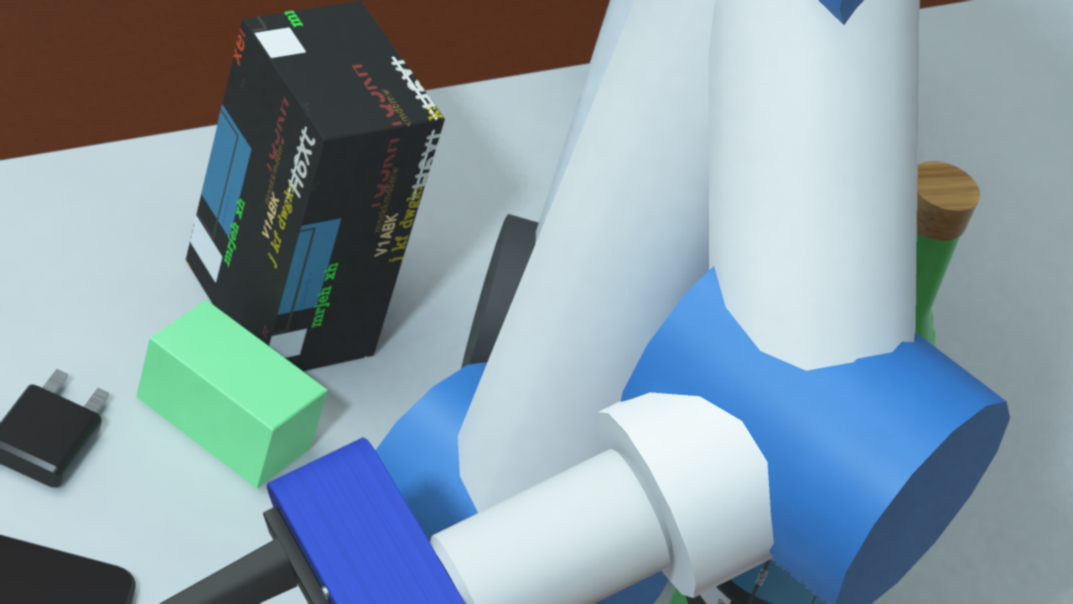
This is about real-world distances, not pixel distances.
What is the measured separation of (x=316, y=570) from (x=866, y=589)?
0.201 meters

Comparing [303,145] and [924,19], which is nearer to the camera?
[303,145]

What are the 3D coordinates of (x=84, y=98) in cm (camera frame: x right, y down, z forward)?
(-39.6, -17.8, 275.8)

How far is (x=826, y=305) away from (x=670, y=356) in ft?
0.199

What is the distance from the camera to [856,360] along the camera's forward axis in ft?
3.680

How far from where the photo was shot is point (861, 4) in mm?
1092

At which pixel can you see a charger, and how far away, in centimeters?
(49, 431), 146.8 centimeters

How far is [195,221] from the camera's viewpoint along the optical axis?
5.164 feet

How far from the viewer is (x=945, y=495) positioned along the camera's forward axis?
1.157m

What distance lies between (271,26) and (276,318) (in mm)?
141

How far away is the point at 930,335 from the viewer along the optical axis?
134.2 centimetres

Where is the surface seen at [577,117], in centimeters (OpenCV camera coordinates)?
(1.8, -8.2, 139.5)

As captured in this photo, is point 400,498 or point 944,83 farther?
point 944,83

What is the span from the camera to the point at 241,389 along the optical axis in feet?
4.854

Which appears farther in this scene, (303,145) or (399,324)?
(399,324)

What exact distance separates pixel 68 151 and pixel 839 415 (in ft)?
2.089

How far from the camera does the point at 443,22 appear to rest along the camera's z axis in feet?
9.715

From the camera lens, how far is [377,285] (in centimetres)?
153.7
